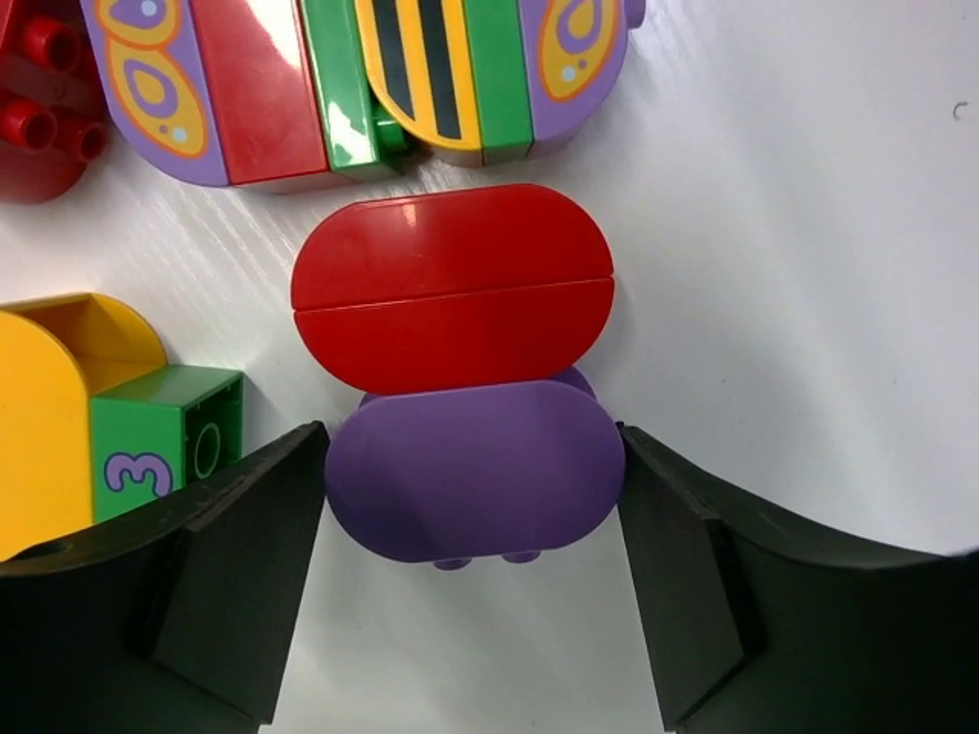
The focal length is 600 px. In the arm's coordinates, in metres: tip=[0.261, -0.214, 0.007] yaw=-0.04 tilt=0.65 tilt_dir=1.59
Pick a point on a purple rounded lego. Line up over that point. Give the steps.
Purple rounded lego: at (474, 468)
Where the gripper would land: (468, 442)
Error right in the image ≈ 0.004 m
Error up in the image ≈ 0.005 m (measured in the arm's xy plane; from this camera angle, the point appears below the landing spot)
Image right, in the arm's axes = (cos(yaw), sin(yaw)) = (cos(-0.04), sin(-0.04)) = (0.999, -0.040)
Image up, in the arm's axes = (-sin(yaw), cos(yaw)) = (0.040, 0.999)
Move = error right × image right + error up × image up = 0.004 × (0.999, -0.040) + 0.005 × (0.040, 0.999) = (0.004, 0.005) m
Goal = tip + move = (0.261, -0.214) + (0.004, 0.005) = (0.265, -0.209) m
Length of the move = √(0.004² + 0.005²) = 0.006 m
Lined up before moving (within 0.02 m)? 0.006 < 0.02, so yes
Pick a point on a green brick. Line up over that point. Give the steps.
Green brick: at (162, 444)
Where the gripper would land: (468, 442)
Error right in the image ≈ -0.061 m
Error up in the image ≈ 0.009 m
Image right, in the arm's axes = (cos(yaw), sin(yaw)) = (cos(-0.04), sin(-0.04)) = (0.999, -0.040)
Image up, in the arm's axes = (-sin(yaw), cos(yaw)) = (0.040, 0.999)
Move = error right × image right + error up × image up = -0.061 × (0.999, -0.040) + 0.009 × (0.040, 0.999) = (-0.061, 0.011) m
Goal = tip + move = (0.261, -0.214) + (-0.061, 0.011) = (0.200, -0.203) m
Length of the move = √((-0.061)² + 0.011²) = 0.062 m
Lined up before moving (within 0.02 m)? 0.062 ≥ 0.02, so no
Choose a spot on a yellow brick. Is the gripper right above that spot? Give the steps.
Yellow brick: at (46, 413)
Where the gripper would land: (468, 442)
Error right in the image ≈ -0.084 m
Error up in the image ≈ 0.016 m
Image right, in the arm's axes = (cos(yaw), sin(yaw)) = (cos(-0.04), sin(-0.04)) = (0.999, -0.040)
Image up, in the arm's axes = (-sin(yaw), cos(yaw)) = (0.040, 0.999)
Move = error right × image right + error up × image up = -0.084 × (0.999, -0.040) + 0.016 × (0.040, 0.999) = (-0.083, 0.019) m
Goal = tip + move = (0.261, -0.214) + (-0.083, 0.019) = (0.178, -0.195) m
Length of the move = √((-0.083)² + 0.019²) = 0.085 m
Lined up (within 0.02 m)? 0.085 ≥ 0.02, so no
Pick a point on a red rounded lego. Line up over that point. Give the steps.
Red rounded lego: at (453, 292)
Where the gripper would land: (468, 442)
Error right in the image ≈ 0.000 m
Error up in the image ≈ 0.040 m
Image right, in the arm's axes = (cos(yaw), sin(yaw)) = (cos(-0.04), sin(-0.04)) = (0.999, -0.040)
Image up, in the arm's axes = (-sin(yaw), cos(yaw)) = (0.040, 0.999)
Move = error right × image right + error up × image up = 0.000 × (0.999, -0.040) + 0.040 × (0.040, 0.999) = (0.002, 0.040) m
Goal = tip + move = (0.261, -0.214) + (0.002, 0.040) = (0.263, -0.174) m
Length of the move = √(0.002² + 0.040²) = 0.040 m
Lined up before moving (within 0.02 m)? 0.040 ≥ 0.02, so no
